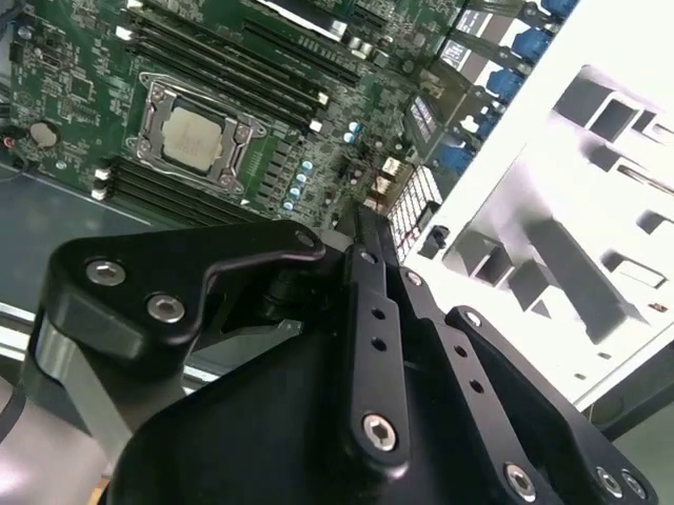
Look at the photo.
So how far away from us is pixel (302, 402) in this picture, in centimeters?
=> approximately 7.3cm
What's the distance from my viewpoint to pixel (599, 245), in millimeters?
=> approximately 391mm
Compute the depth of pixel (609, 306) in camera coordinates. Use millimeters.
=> approximately 279mm
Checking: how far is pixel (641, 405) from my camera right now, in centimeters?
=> approximately 176.5cm
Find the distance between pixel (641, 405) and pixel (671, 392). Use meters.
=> approximately 0.129m
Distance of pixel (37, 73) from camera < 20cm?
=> no
